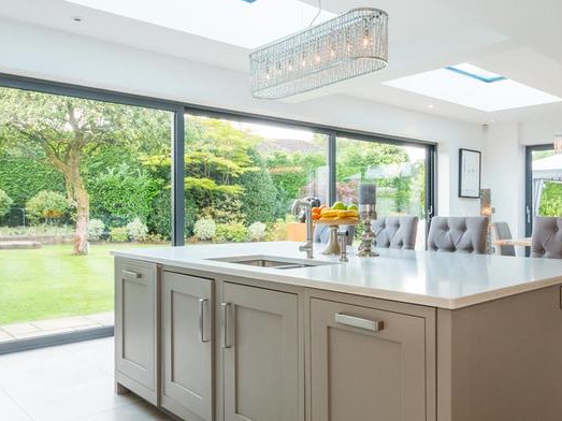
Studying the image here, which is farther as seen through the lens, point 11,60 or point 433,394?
point 11,60

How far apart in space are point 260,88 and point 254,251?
1.02 m

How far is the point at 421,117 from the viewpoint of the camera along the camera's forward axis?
7.12m

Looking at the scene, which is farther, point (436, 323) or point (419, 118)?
point (419, 118)

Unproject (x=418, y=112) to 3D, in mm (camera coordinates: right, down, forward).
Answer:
(1923, -1340, 7042)

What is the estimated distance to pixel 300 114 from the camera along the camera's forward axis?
5.76m

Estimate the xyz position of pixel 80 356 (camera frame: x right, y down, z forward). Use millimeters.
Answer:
(-1505, 1129, 4077)

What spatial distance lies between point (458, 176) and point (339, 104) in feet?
8.83

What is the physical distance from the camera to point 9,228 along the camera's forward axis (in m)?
4.27

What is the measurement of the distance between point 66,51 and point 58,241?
1.48m

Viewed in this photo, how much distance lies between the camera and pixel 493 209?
7.99 m

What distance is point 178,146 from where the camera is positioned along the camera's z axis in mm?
5085

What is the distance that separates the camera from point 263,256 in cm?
271

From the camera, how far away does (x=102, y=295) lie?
4.72m

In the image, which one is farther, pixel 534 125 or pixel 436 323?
pixel 534 125

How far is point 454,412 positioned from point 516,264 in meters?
1.02

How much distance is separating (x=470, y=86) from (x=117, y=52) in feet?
14.0

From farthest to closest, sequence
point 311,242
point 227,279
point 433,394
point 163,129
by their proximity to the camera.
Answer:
point 163,129 > point 311,242 > point 227,279 > point 433,394

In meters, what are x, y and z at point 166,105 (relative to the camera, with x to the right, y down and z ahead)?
(-1.01, -0.94, 5.05)

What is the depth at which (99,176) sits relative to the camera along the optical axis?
469 cm

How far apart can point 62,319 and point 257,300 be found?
10.4 feet

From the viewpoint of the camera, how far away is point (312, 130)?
6.15 meters

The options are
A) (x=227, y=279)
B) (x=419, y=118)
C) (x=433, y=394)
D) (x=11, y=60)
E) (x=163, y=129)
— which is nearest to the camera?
(x=433, y=394)
